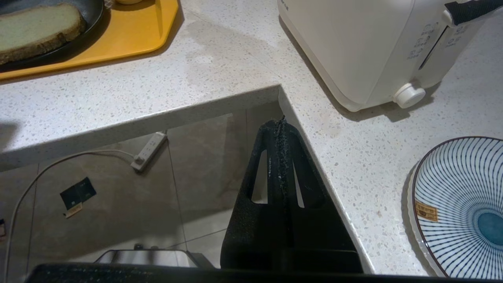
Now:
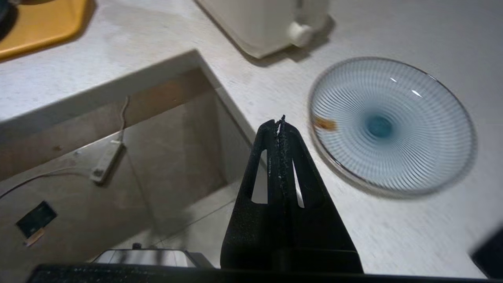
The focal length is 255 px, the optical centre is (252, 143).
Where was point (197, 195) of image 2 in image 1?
[229, 204]
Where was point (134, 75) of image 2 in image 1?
[211, 103]
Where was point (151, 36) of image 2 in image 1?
[234, 62]
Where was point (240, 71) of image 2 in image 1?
[327, 121]
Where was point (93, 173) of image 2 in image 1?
[135, 160]
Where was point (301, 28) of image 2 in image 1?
[415, 92]
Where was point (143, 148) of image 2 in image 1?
[185, 145]
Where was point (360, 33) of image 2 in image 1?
[471, 95]
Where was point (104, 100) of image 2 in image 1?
[176, 123]
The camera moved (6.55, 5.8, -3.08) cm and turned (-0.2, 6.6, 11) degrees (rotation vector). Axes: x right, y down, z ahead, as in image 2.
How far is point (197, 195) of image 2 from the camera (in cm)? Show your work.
Same point in image 1: (229, 204)
Lens distortion: small
Corrected for the turn = (229, 204) rotated by (0.2, -6.6, -11) degrees = (211, 210)
Parallax in y = 210 - 195 = 15 px
Pixels from centre = 210 - 143 = 67 px
Depth = (focal length * move down - pixels from centre * move ahead) / parallax = (255 * 5.8 - 67 * (-3.08)) / 15 = (1479 - (-206.36)) / 15 = 1685.36 / 15 = 112.4 cm
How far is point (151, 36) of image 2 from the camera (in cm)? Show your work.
Same point in image 1: (234, 62)
Lens distortion: small
Corrected for the turn = (234, 62) rotated by (0.2, -6.6, -11) degrees = (189, 67)
Parallax in x = 189 - 151 = 38 px
Pixels from centre = 189 - 252 = -63 px
Depth = (focal length * move right - pixels from centre * move ahead) / parallax = (255 * 6.55 - (-63) * (-3.08)) / 38 = (1670.25 - 194.04) / 38 = 1476.21 / 38 = 38.8 cm
